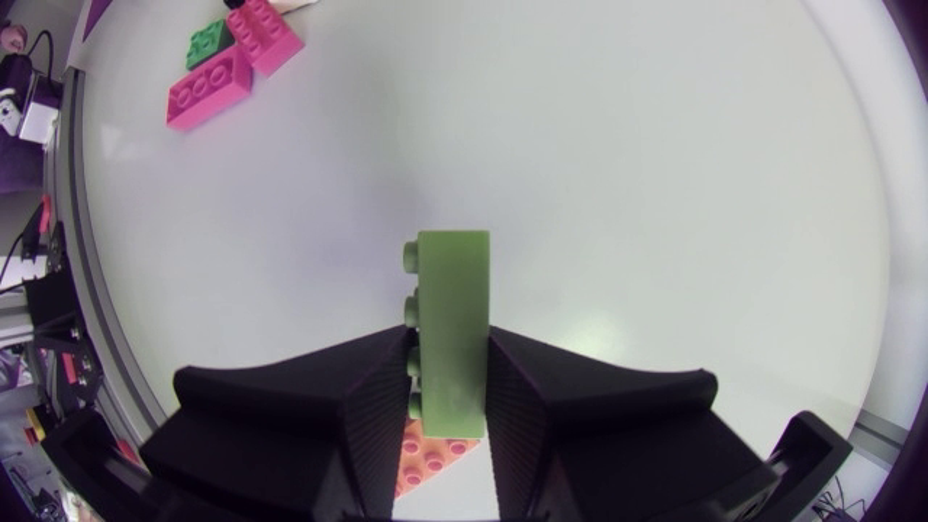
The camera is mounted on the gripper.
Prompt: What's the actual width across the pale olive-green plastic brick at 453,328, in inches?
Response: 0.9 in

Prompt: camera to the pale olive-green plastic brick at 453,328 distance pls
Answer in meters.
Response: 0.101 m

